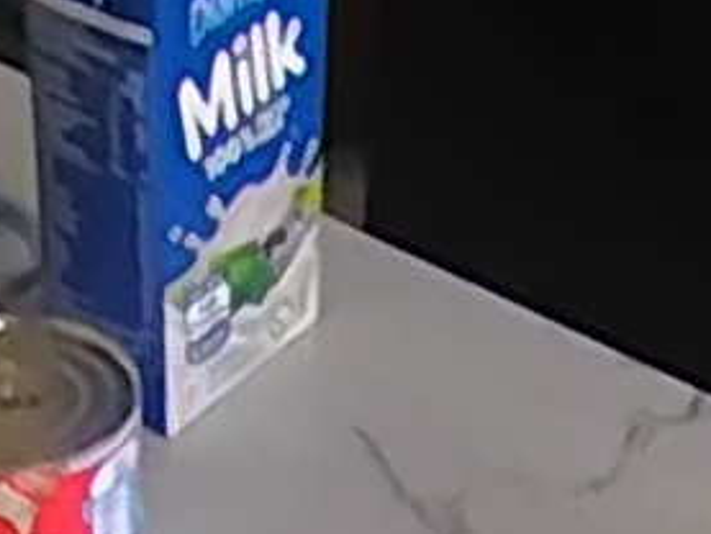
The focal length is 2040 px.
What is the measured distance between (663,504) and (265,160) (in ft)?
0.579

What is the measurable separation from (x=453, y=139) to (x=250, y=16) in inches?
37.97

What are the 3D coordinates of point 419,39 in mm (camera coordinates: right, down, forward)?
(50, -176, 1587)

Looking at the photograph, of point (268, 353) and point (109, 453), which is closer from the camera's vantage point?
point (109, 453)

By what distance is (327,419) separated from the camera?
71.3cm

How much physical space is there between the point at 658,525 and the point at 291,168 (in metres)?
0.172

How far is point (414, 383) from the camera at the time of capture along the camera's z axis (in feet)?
2.412

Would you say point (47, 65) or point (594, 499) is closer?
point (47, 65)

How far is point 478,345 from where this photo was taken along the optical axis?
2.482 ft

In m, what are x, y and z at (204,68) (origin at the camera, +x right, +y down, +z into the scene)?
(-0.047, -0.062, 0.638)

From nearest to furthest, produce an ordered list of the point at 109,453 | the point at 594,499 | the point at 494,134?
1. the point at 109,453
2. the point at 594,499
3. the point at 494,134

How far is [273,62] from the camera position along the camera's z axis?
0.669 meters

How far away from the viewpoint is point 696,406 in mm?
725

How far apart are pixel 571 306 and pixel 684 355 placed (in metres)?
0.099

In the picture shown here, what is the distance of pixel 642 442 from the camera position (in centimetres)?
71.4

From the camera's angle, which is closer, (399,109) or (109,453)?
(109,453)

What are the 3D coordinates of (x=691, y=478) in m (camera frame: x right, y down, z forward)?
(0.114, 0.072, 0.697)

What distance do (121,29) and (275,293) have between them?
13.8 centimetres

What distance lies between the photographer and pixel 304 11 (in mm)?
670

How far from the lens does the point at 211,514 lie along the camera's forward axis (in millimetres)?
672

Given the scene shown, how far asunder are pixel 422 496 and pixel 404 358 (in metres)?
0.078

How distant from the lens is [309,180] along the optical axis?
709mm

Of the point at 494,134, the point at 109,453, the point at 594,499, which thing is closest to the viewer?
the point at 109,453
